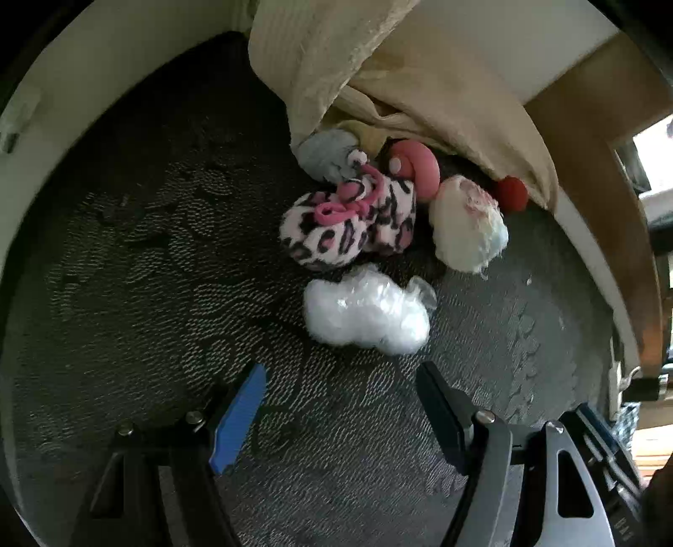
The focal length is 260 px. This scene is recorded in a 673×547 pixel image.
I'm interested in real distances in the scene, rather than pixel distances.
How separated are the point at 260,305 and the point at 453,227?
12.4 cm

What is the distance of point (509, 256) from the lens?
22.2 centimetres

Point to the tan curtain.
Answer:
(328,63)

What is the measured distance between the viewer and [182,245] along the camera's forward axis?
0.132 metres

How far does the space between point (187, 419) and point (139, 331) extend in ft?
0.263

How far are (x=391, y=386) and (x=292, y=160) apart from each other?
0.553 ft

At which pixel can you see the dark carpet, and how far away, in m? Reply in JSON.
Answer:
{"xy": [168, 252], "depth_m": 0.129}

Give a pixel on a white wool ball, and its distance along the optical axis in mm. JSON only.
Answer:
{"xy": [467, 222], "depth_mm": 137}

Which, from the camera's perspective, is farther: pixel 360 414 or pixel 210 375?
pixel 360 414

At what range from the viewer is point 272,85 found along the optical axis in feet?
0.407

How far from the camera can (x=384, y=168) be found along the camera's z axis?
144 mm

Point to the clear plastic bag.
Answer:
[366, 316]

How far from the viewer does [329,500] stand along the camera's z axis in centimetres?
12.9

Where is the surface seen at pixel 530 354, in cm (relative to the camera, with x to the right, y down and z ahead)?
(19.9, 6.2, 21.0)

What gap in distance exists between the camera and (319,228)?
118 millimetres

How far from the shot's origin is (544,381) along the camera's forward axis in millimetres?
214

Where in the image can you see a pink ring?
(416, 166)

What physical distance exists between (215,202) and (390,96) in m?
0.150

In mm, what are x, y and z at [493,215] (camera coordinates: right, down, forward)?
(92, -48, 129)

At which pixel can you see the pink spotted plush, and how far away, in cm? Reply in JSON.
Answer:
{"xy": [348, 227], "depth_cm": 12.3}

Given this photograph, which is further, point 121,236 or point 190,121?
point 190,121

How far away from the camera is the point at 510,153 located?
20.0cm
